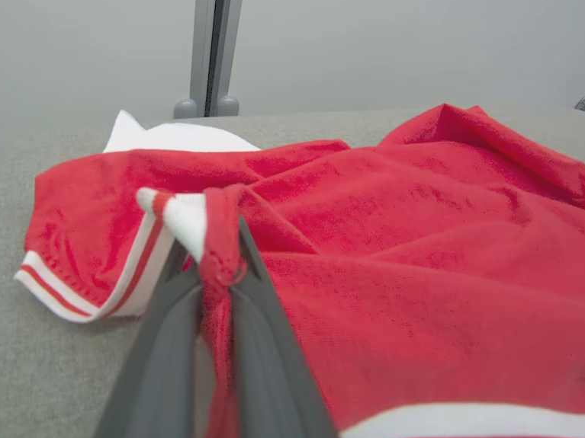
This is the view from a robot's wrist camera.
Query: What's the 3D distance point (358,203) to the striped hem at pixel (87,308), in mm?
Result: Approximately 142 millimetres.
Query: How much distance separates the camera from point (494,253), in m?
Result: Approximately 0.205 metres.
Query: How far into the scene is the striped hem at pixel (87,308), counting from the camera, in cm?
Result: Approximately 14.6 centimetres.
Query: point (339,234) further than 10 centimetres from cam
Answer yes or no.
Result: Yes.
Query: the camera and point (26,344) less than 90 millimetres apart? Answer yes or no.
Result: No.
